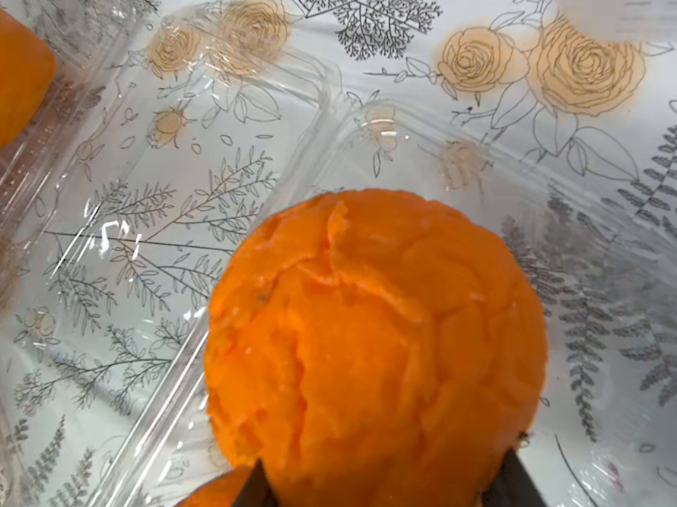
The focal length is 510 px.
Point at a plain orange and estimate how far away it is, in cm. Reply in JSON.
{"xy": [374, 352], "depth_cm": 8.0}
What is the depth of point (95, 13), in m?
0.27
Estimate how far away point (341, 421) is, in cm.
7.8
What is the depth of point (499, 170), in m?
0.19
